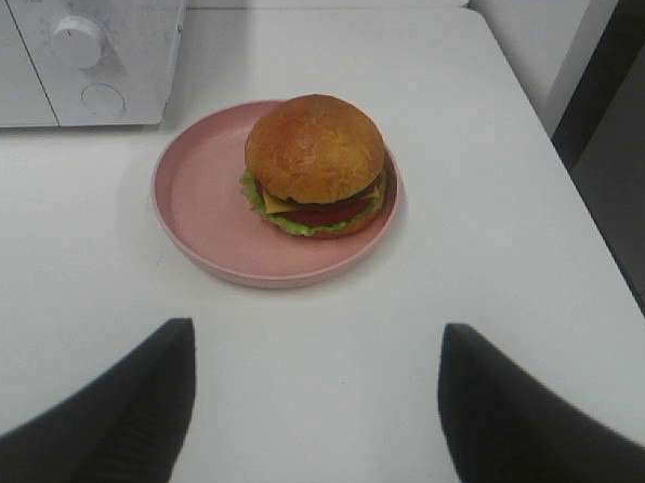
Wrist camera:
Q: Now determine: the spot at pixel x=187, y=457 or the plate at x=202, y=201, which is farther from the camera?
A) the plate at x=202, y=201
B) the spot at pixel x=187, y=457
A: A)
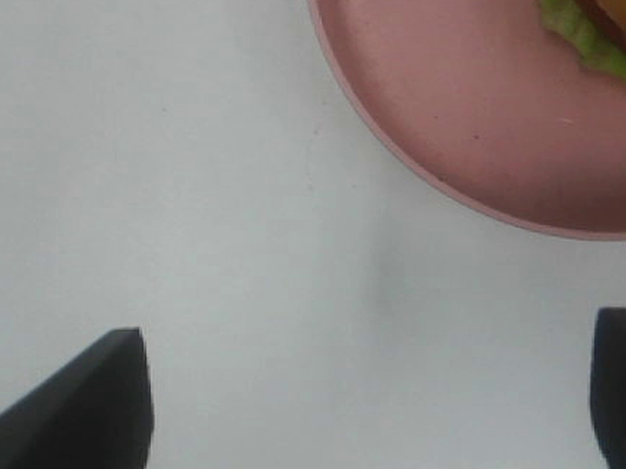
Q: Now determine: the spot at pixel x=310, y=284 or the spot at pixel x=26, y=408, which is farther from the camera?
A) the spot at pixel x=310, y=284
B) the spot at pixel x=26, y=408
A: A)
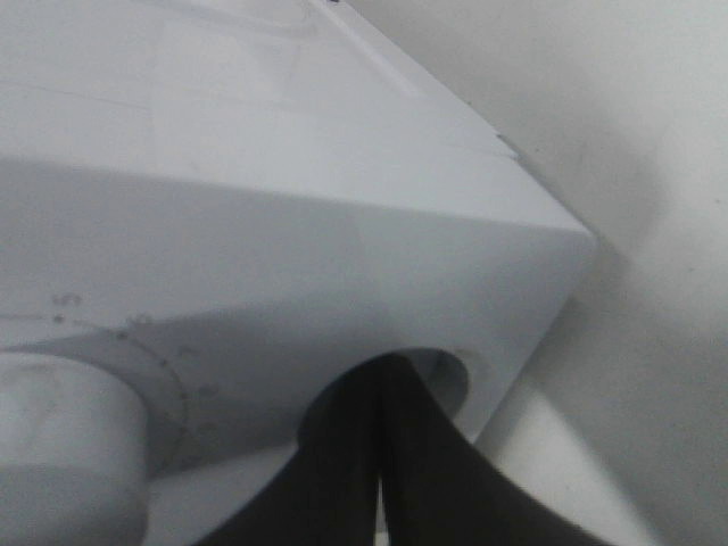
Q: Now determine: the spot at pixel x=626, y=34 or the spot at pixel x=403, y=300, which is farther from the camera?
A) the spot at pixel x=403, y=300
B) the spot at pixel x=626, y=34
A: B)
